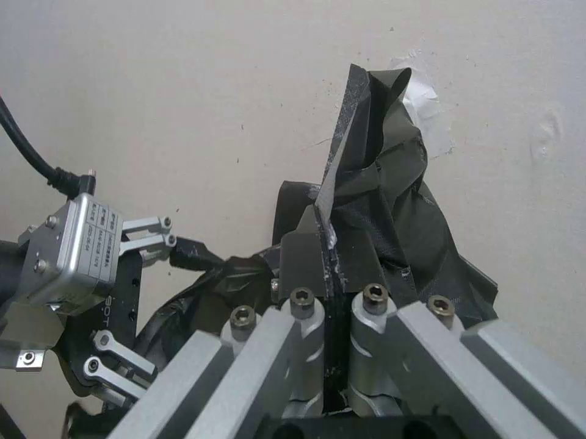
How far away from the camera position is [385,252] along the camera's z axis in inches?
5.39

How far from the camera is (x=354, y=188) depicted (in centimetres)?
13.9
